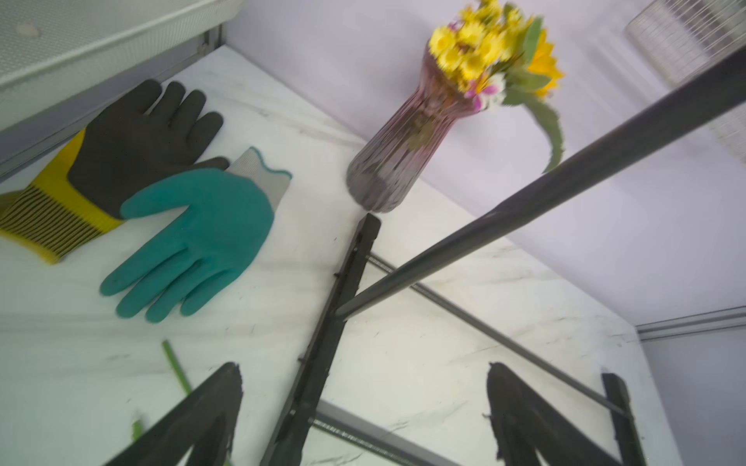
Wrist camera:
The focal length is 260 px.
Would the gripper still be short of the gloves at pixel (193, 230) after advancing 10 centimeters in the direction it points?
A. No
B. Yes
B. Yes
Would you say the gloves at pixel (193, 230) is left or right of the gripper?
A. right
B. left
B. left
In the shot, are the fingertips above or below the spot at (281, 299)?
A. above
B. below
B. below
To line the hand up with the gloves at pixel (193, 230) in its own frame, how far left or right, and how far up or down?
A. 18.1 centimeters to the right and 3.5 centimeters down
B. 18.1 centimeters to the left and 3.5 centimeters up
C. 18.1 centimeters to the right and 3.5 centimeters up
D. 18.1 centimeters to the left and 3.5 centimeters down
D. 18.1 centimeters to the left and 3.5 centimeters down
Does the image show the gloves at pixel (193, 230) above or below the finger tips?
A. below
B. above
B. above
